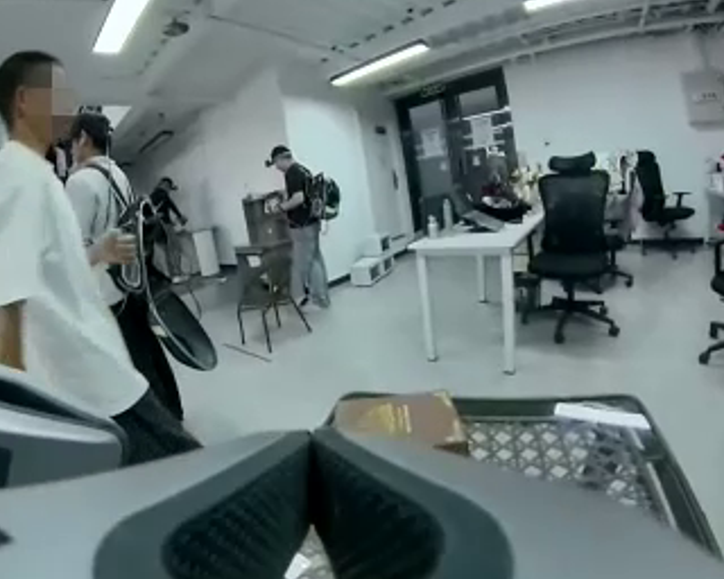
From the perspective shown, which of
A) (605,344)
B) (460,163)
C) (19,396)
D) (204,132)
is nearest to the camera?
(19,396)

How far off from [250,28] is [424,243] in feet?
8.620

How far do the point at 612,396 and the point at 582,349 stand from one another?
1639 mm

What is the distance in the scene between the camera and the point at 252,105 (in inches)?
144.34

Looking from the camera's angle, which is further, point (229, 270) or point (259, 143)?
point (229, 270)

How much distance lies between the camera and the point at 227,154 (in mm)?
4166

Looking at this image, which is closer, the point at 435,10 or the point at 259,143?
the point at 435,10

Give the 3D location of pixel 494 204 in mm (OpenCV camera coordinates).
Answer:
(1124, -695, 2781)

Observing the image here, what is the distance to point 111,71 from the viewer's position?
8.307 ft

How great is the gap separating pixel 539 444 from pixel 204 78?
454.7 centimetres

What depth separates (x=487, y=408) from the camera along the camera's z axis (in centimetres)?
66.8

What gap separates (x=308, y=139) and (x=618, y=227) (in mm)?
3351

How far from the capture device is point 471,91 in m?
4.673

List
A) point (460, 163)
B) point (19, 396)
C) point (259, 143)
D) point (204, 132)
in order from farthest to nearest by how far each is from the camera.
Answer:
1. point (460, 163)
2. point (204, 132)
3. point (259, 143)
4. point (19, 396)

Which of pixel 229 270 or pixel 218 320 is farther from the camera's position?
pixel 229 270

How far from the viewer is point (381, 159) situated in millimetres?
5104

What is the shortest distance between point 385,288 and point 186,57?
3367 millimetres

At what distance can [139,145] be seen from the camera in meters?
4.876

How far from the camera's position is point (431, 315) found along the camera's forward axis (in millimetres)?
2124

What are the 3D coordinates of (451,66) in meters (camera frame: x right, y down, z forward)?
(1.347, -3.095, 4.248)

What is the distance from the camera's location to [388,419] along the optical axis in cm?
60.5

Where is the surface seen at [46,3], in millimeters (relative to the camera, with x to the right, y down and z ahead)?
(-2124, -1986, 1273)

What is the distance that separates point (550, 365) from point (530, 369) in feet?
0.432
